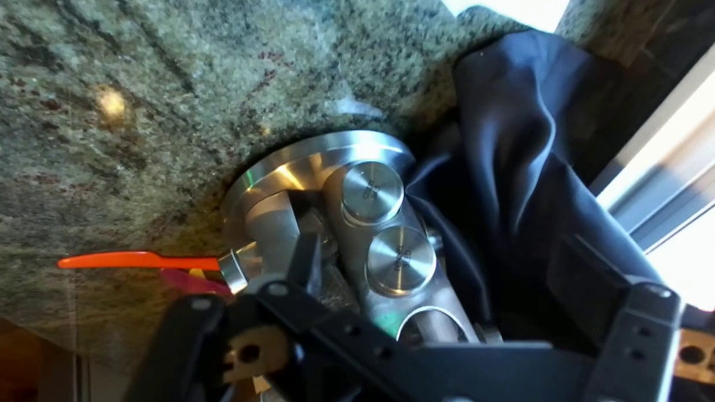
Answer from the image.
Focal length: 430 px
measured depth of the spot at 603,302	12.9cm
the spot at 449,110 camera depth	38.9cm
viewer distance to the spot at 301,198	36.3cm
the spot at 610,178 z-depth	45.8cm
